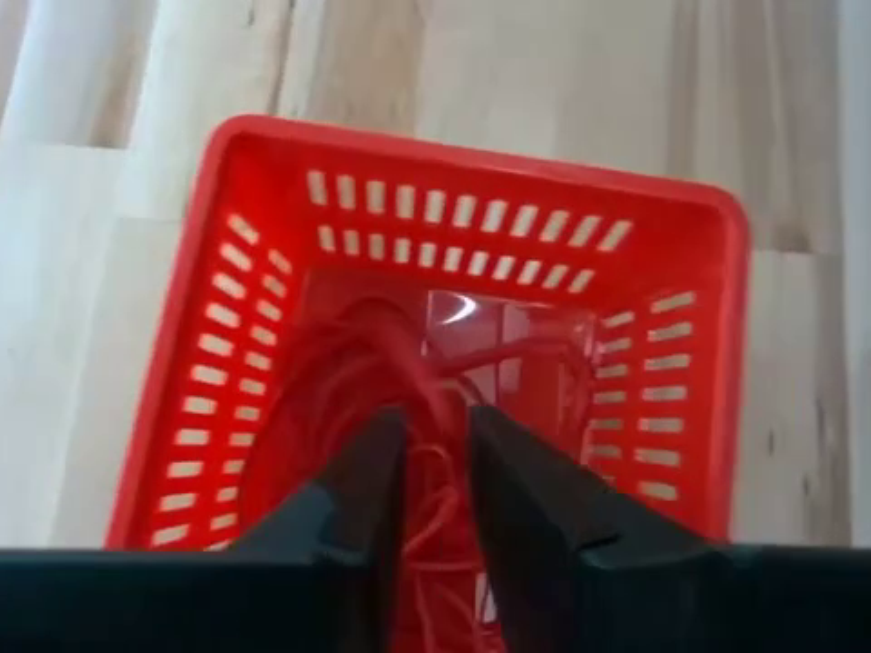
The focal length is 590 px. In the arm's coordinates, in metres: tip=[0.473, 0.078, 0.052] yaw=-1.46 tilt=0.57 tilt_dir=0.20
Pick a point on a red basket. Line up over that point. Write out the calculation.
Red basket: at (325, 202)
Spot straight below the gripper: (438, 441)
Error right in the picture: about -0.026 m
Error up in the picture: about 0.056 m
Picture right, in the arm's axes = (cos(yaw), sin(yaw)) = (cos(-1.46), sin(-1.46)) = (0.111, -0.994)
Picture up, in the arm's axes = (-sin(yaw), cos(yaw)) = (0.994, 0.111)
Move = error right * picture right + error up * picture up = -0.026 * (0.111, -0.994) + 0.056 * (0.994, 0.111) = (0.053, 0.032) m
New position = tip + move = (0.473, 0.078) + (0.053, 0.032) = (0.526, 0.110) m
Distance to move = sqrt(0.053^2 + 0.032^2) = 0.062 m
Lined up before moving (within 0.02 m)? 0.062 >= 0.02, so no
